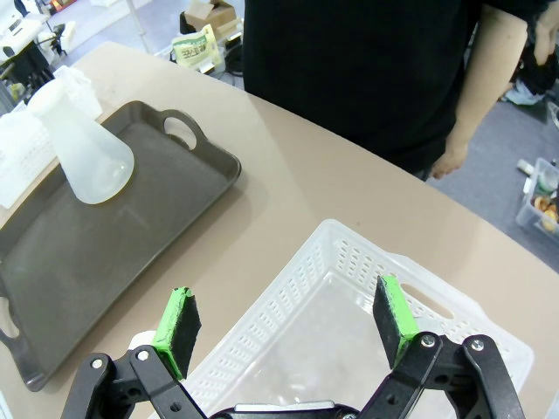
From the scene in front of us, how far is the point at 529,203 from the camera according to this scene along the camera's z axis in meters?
1.104

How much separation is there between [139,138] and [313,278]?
0.371 m

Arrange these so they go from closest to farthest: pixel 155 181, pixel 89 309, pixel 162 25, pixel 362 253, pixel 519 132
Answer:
pixel 362 253, pixel 89 309, pixel 155 181, pixel 519 132, pixel 162 25

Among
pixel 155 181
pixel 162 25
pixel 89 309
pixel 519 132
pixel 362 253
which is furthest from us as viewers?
pixel 162 25

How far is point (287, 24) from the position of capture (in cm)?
37.1

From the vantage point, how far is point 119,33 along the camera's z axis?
2577mm

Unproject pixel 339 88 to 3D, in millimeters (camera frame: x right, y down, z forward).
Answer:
(77, -176, 410)

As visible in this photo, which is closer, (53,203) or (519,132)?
(53,203)

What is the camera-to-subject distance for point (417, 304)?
10.40 inches

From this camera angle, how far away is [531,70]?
140.2 centimetres

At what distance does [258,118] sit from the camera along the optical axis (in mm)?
467

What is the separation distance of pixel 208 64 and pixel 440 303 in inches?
81.50

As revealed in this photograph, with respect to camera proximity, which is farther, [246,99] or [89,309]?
[246,99]

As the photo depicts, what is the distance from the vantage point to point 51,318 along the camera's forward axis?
326 millimetres

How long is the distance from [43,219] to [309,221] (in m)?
0.427

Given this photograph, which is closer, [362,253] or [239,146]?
[362,253]

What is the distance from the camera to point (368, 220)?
1.162 feet

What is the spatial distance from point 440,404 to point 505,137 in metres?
1.850

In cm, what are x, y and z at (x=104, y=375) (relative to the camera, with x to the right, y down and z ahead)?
(-5.2, 4.7, 7.4)

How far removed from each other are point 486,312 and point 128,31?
3.491 metres

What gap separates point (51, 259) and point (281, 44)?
17.92 inches

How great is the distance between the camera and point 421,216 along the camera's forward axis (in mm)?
348

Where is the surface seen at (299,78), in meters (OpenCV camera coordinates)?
(0.022, -0.200, 0.433)
